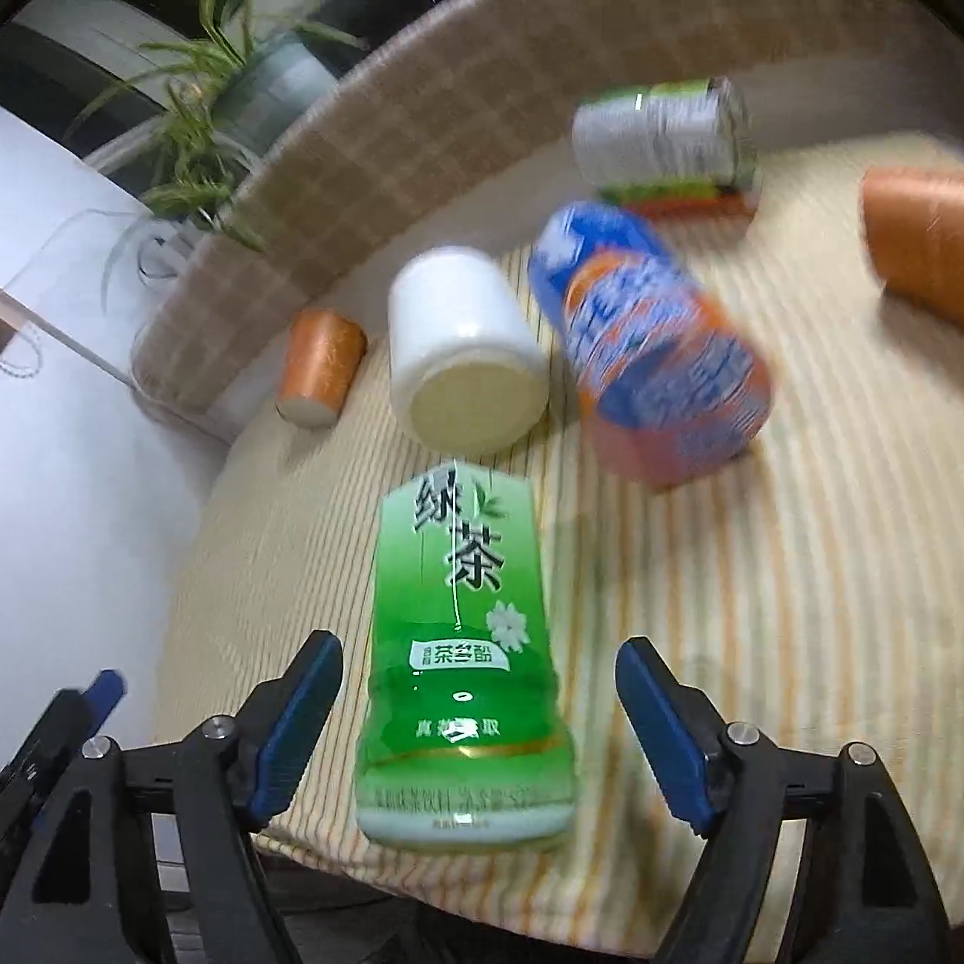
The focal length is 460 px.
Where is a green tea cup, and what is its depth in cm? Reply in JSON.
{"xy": [462, 653], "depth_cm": 11.1}
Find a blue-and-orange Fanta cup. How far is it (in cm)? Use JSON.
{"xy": [663, 357], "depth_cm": 11.3}
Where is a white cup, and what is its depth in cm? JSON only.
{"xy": [466, 357], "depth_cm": 17.0}
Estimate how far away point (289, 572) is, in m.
0.30
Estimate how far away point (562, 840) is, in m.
0.12
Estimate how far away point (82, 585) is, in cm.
41.0
